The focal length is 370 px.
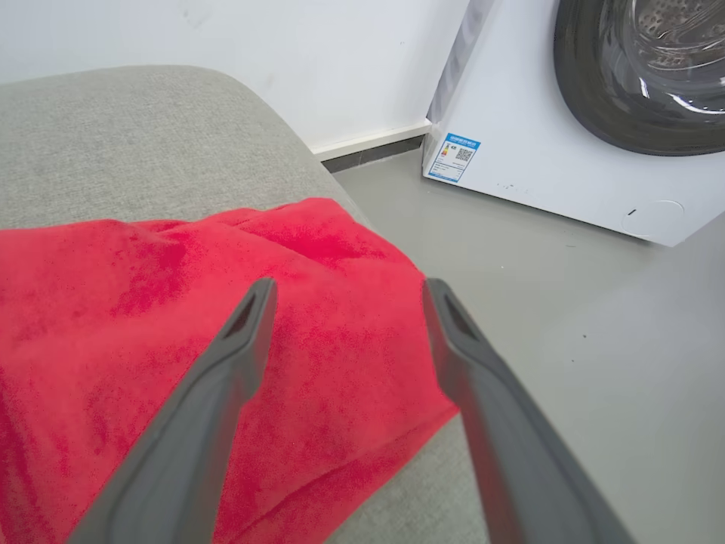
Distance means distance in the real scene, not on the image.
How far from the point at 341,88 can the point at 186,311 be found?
1.869 ft

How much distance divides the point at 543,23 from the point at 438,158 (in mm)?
276

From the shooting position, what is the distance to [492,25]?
22.65 inches

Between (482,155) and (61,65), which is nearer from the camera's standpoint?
(61,65)

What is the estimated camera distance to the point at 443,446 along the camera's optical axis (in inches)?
5.97

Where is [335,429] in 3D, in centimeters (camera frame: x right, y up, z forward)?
(-1.0, -5.7, 13.2)

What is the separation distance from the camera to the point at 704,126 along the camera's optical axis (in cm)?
58.5

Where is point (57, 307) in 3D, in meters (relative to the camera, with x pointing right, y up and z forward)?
(-0.108, -0.013, 0.123)

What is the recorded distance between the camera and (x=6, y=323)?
115 millimetres

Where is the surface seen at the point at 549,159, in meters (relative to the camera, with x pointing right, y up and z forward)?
(0.364, 0.221, 0.726)

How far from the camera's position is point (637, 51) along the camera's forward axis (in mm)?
536

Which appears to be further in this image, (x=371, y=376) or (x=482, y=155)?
(x=482, y=155)

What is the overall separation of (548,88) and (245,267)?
2.226 ft

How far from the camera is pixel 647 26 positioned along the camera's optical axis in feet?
1.74

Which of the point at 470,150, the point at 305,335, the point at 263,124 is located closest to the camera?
the point at 305,335

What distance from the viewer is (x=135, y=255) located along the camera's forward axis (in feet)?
0.46

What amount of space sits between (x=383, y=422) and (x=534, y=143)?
2.359 feet

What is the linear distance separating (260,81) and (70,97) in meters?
0.30

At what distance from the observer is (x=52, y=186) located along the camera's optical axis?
7.87 inches

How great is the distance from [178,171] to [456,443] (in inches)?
8.81

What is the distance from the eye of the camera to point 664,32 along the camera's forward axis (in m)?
0.53

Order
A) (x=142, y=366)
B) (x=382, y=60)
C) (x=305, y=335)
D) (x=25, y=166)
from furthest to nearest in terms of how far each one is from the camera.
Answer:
(x=382, y=60), (x=25, y=166), (x=305, y=335), (x=142, y=366)

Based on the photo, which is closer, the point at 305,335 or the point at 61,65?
the point at 305,335
